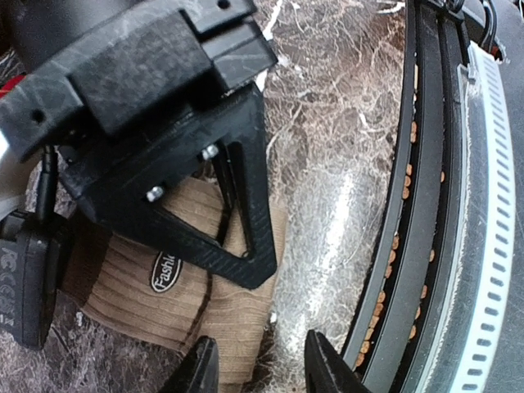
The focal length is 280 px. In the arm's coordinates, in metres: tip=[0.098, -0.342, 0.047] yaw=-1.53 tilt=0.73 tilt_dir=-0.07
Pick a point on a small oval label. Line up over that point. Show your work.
Small oval label: at (168, 265)
Spot straight below the gripper: (256, 335)
Offset right in the image ≈ -0.041 m
Offset up in the image ≈ 0.032 m
Image right, in the arm's axes = (cos(yaw), sin(yaw)) = (cos(-1.53), sin(-1.53)) = (0.041, -0.999)
Image up, in the arm's axes = (-sin(yaw), cos(yaw)) = (0.999, 0.041)
Move = offset right × image right + offset up × image up = -0.041 × (0.041, -0.999) + 0.032 × (0.999, 0.041) = (0.030, 0.042) m
Target = tip + move = (0.098, -0.342) + (0.030, 0.042) = (0.128, -0.300) m
Length of the move = √(0.030² + 0.042²) = 0.052 m
Already lined up (within 0.02 m)? 0.052 ≥ 0.02, so no
